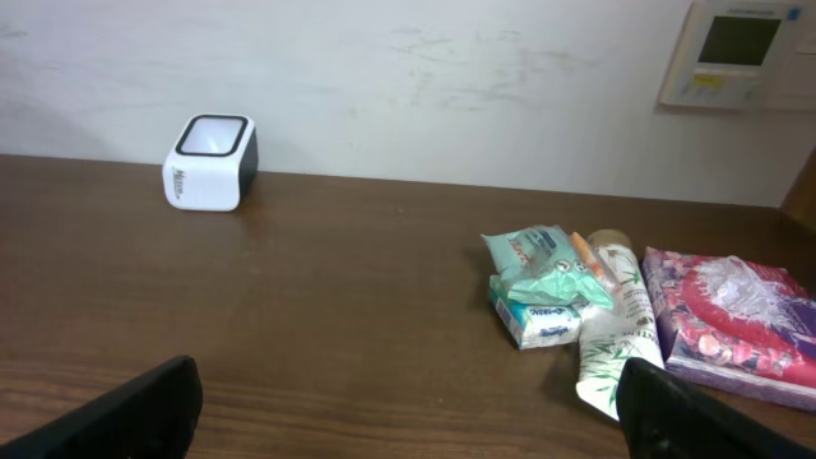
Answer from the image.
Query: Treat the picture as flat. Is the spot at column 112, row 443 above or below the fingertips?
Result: Below.
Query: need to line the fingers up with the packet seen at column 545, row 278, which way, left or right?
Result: Right.
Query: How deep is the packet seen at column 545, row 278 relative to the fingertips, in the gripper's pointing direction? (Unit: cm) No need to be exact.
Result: 21 cm.
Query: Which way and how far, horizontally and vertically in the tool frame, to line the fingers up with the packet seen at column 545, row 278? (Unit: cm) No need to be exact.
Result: Right 11 cm / down 10 cm.
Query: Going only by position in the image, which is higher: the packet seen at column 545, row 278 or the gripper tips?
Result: The packet seen at column 545, row 278.
